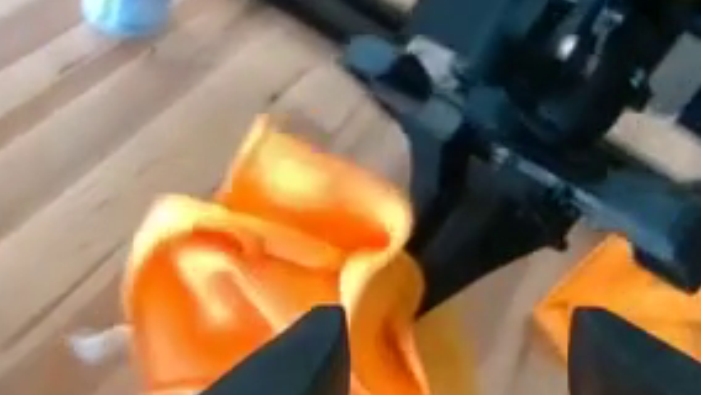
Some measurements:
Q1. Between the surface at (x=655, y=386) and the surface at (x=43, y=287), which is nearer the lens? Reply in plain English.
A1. Between the surface at (x=43, y=287) and the surface at (x=655, y=386), the one closer to the camera is the surface at (x=655, y=386).

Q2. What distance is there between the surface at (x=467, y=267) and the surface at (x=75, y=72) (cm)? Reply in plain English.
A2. The direct distance between the surface at (x=467, y=267) and the surface at (x=75, y=72) works out to 31.7 cm.

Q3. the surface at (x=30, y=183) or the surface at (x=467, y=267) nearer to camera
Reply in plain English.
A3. Measured from the camera, the closer of the surface at (x=30, y=183) and the surface at (x=467, y=267) is the surface at (x=467, y=267).

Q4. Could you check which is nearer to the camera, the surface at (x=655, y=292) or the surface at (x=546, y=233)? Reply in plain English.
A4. Comparing the surface at (x=655, y=292) and the surface at (x=546, y=233), the smaller distance from the camera belongs to the surface at (x=546, y=233).

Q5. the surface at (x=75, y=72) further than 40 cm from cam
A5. yes

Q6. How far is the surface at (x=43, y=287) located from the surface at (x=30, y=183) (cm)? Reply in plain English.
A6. The real-world distance between the surface at (x=43, y=287) and the surface at (x=30, y=183) is approximately 7.0 cm.

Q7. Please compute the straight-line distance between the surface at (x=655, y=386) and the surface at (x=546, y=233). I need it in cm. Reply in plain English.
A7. Measured in 3D, the distance from the surface at (x=655, y=386) to the surface at (x=546, y=233) is 24.5 cm.

